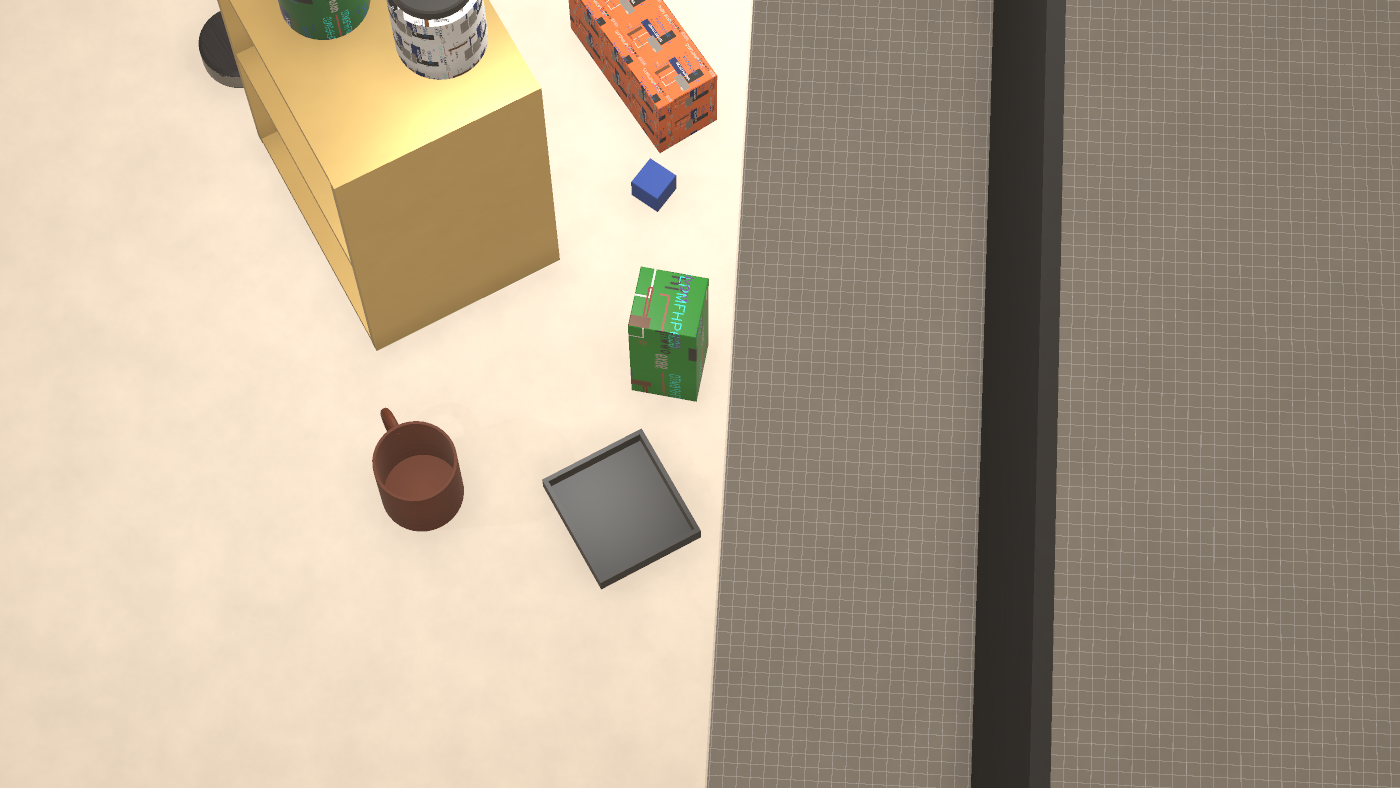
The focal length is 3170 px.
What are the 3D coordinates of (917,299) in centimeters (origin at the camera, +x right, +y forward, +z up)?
(27.8, 405.7, 12.1)

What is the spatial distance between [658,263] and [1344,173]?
46.15 inches

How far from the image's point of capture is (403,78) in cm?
298.4

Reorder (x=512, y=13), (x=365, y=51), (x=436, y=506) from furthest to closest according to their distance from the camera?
(x=512, y=13), (x=436, y=506), (x=365, y=51)

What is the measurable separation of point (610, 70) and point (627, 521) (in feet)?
1.64

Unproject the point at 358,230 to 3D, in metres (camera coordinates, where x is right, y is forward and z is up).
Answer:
(-0.328, 3.047, 0.157)

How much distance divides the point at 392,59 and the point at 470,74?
7.6cm

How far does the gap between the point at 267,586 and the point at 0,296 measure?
436 millimetres

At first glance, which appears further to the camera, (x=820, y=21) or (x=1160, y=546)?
(x=820, y=21)

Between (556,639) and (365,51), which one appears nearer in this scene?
(365,51)

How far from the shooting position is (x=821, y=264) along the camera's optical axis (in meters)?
4.08

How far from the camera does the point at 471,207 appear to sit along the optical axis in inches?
123.33

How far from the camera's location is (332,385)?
3311mm

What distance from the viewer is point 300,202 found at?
3.37m

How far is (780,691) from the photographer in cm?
387.4

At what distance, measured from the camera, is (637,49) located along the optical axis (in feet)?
10.92

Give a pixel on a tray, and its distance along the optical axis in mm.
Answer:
(621, 508), 3259 mm

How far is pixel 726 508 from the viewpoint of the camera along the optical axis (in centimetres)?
395.8

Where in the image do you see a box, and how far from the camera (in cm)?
(669,333), 313.9 cm
